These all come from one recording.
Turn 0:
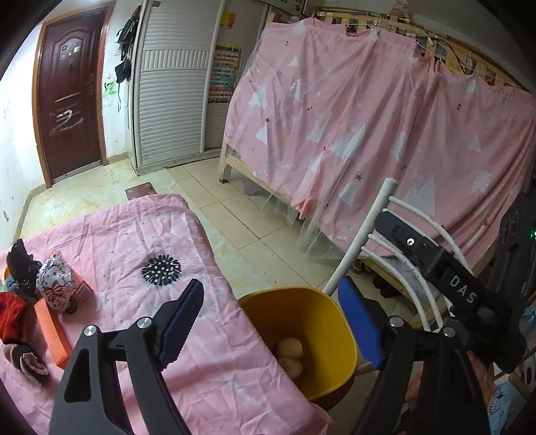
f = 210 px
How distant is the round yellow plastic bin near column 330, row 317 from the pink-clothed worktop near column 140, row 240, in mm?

Estimated: 365 mm.

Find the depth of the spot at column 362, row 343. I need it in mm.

About 75 mm.

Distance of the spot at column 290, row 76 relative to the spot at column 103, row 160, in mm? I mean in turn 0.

2178 mm

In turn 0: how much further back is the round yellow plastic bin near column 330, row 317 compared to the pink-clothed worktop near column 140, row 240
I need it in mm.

About 126 mm.

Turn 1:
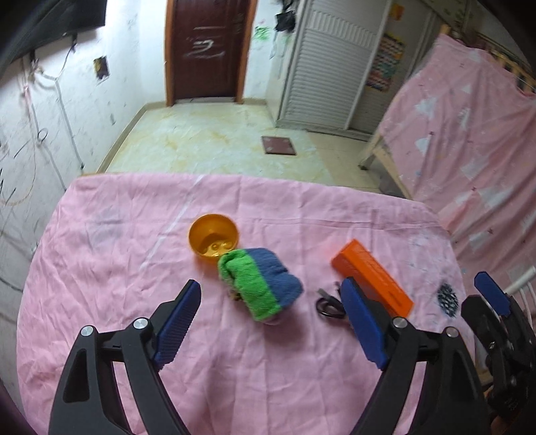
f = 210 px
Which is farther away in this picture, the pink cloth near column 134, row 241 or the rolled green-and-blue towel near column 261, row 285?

The pink cloth sits farther back.

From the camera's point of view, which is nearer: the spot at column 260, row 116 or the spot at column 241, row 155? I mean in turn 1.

It looks like the spot at column 241, row 155 is nearer.

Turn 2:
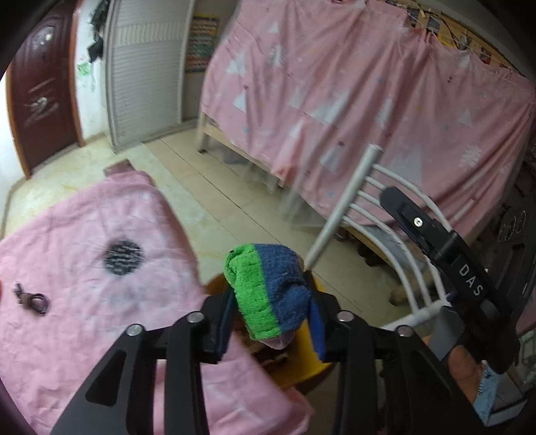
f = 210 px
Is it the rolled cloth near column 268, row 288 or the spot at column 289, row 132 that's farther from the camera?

I think the spot at column 289, row 132.

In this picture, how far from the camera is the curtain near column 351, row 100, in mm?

814 mm.

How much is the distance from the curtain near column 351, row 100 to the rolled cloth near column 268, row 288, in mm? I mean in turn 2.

Around 1060 mm, point to point.

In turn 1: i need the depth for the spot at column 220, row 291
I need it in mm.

Around 153 mm.

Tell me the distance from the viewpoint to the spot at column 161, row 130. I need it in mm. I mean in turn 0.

It's about 1599 mm away.

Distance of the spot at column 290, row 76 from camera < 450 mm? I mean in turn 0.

no

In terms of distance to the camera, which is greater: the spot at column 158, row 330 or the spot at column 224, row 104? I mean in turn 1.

The spot at column 224, row 104 is the farther one.

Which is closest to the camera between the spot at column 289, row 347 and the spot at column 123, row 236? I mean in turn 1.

Closer: the spot at column 289, row 347

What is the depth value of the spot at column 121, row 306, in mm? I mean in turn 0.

The spot at column 121, row 306 sits about 172 mm away.

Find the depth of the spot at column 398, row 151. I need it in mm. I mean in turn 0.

I'd estimate 833 mm.

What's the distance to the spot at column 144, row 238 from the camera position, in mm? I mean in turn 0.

Around 251 mm.

